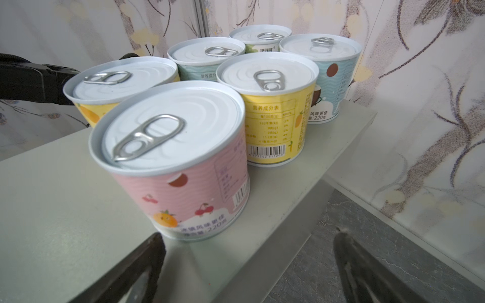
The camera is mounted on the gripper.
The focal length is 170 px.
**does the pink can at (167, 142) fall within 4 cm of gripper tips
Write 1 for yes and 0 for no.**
0

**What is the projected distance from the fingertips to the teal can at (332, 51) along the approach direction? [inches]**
4.6 in.

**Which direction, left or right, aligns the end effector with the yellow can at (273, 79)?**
Right.

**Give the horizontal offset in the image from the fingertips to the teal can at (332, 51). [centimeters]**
Right 7.9 cm.

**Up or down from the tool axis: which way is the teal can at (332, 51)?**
Up.

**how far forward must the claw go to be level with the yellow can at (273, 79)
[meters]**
0.062 m.

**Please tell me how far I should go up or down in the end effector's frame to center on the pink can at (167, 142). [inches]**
Up 2.1 in.

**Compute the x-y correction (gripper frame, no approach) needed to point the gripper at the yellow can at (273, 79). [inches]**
Right 0.7 in, up 2.9 in.

